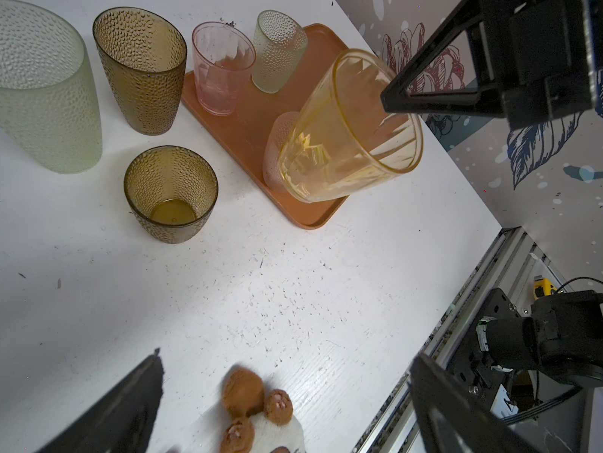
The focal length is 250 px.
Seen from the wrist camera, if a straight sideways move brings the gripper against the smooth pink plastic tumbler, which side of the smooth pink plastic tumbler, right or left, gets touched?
right

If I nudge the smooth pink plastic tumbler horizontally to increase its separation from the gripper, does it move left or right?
left

